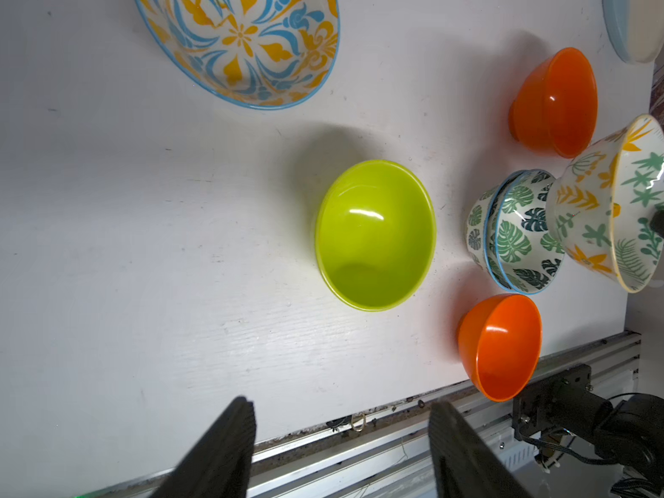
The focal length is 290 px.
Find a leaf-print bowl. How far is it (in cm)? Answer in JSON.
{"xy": [611, 190], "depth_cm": 18.8}
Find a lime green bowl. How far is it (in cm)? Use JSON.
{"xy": [376, 213], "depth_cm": 26.4}
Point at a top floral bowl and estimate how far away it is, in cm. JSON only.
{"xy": [257, 50], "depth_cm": 22.1}
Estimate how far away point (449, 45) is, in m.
0.31
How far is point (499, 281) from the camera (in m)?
0.30
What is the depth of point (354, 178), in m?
0.23
